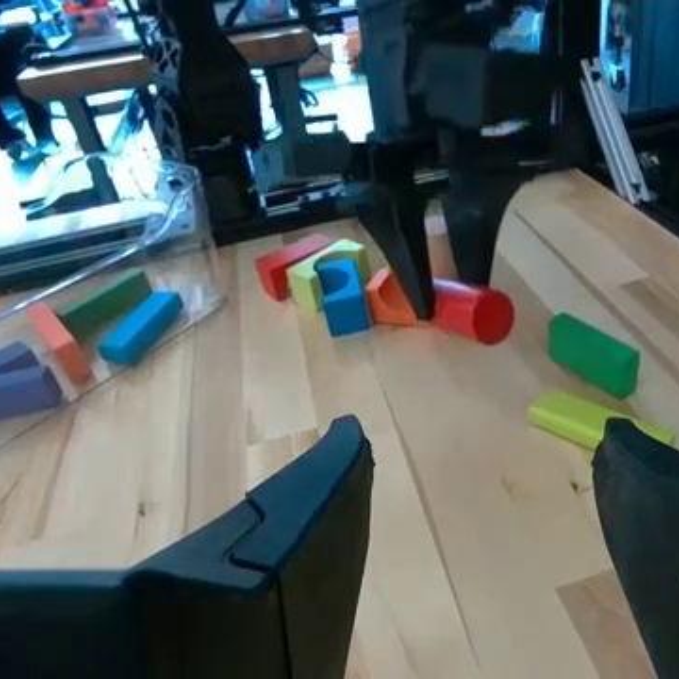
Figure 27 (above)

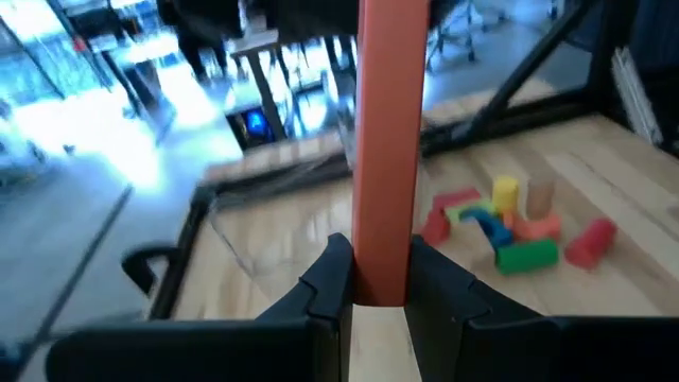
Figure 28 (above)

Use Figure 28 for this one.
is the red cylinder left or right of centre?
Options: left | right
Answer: right
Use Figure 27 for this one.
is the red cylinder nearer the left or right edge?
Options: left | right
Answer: right
